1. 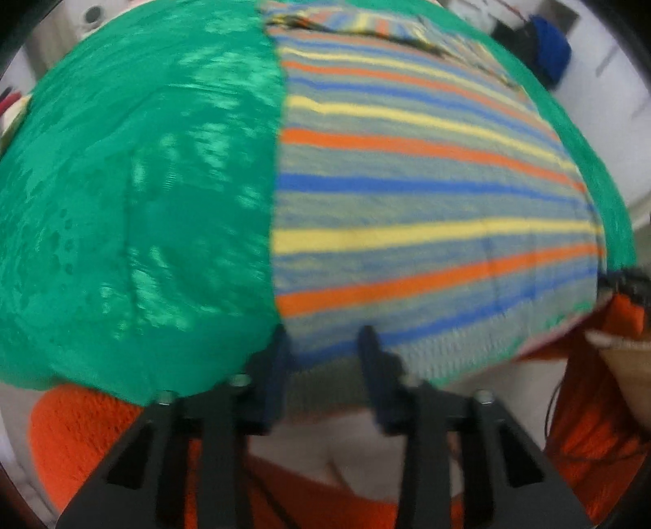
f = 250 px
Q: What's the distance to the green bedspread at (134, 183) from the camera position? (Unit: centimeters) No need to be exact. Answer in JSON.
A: {"value_cm": 9}
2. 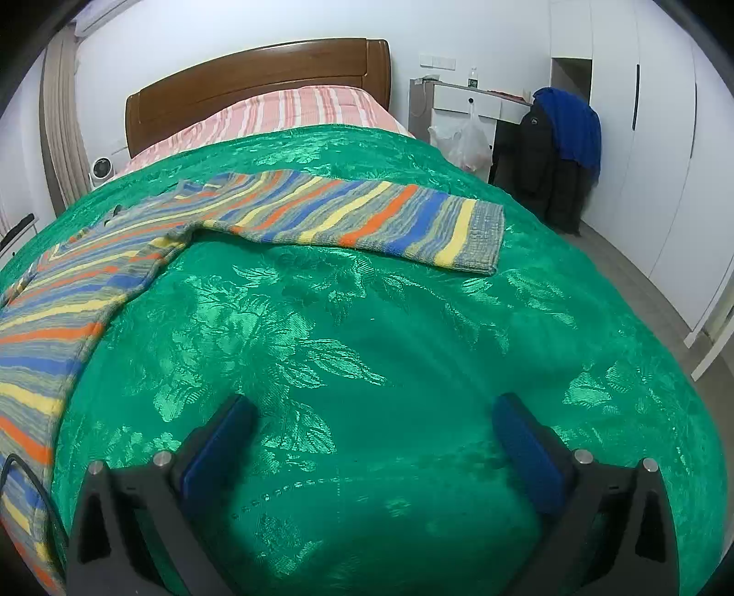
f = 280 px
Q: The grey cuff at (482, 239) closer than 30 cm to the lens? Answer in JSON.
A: {"value": true}
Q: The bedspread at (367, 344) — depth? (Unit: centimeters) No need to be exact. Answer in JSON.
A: {"value_cm": 12}
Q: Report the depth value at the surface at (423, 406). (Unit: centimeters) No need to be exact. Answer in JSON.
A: {"value_cm": 10}
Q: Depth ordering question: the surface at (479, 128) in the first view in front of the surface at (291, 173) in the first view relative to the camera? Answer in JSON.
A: {"value": false}
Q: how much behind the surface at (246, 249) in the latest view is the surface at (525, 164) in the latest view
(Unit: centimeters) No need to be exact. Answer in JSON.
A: {"value_cm": 105}
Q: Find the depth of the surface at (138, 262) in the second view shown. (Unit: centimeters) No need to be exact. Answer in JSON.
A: {"value_cm": 17}
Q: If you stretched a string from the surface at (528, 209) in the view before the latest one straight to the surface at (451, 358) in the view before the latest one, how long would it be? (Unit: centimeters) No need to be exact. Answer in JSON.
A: {"value_cm": 13}
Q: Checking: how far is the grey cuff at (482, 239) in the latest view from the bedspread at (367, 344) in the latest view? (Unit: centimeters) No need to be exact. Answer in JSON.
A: {"value_cm": 11}
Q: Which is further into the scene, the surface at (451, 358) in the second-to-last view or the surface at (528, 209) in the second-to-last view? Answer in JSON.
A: {"value": "surface at (528, 209) in the second-to-last view"}
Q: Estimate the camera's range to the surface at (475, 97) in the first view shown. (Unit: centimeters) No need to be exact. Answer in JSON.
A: {"value_cm": 16}
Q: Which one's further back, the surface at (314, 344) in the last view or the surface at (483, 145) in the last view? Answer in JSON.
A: {"value": "surface at (483, 145) in the last view"}
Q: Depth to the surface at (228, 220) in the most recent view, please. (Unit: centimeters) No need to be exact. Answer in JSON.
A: {"value_cm": 20}
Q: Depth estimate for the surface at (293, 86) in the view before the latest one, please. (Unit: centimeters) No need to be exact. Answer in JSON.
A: {"value_cm": 13}
